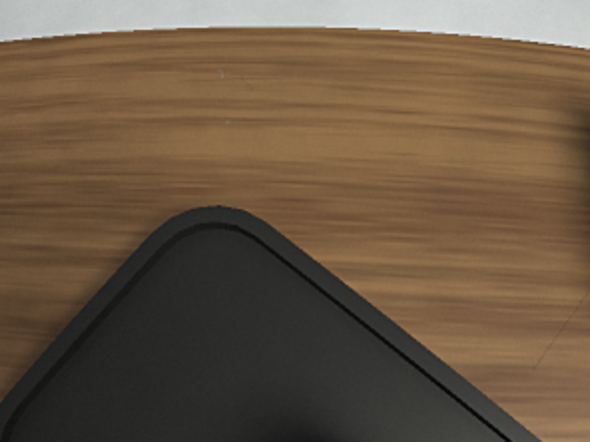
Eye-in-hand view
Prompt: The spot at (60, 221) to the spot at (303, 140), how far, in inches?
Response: The distance is about 4.9 in.

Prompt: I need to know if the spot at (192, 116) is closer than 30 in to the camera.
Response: Yes.

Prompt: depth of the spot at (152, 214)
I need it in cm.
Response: Roughly 28.7 cm from the viewpoint.

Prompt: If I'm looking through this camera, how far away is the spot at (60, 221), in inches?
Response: Depth: 11.4 in.

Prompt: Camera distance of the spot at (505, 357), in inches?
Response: It's roughly 10.0 in from the lens.

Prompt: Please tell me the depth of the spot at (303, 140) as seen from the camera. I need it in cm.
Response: The depth is 29.8 cm.

